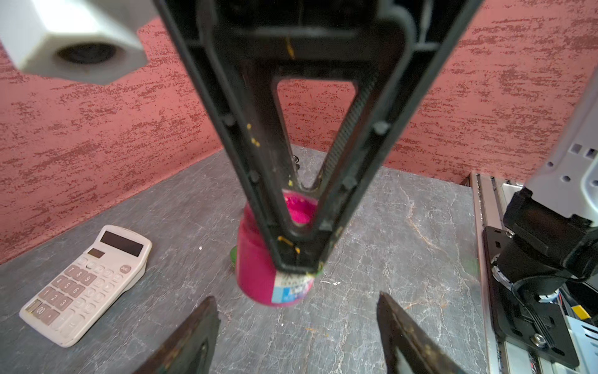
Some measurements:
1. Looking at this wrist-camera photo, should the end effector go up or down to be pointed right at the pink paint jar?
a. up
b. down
a. up
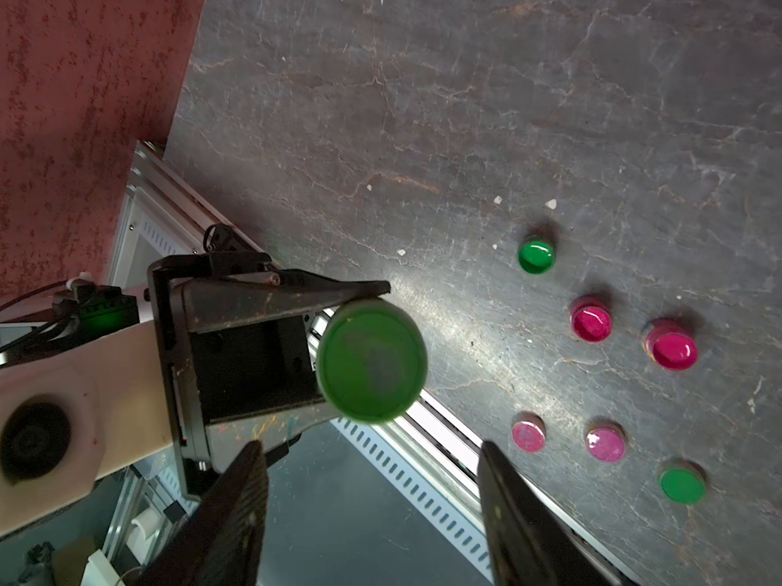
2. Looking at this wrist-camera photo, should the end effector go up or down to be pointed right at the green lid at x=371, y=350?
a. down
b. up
b. up
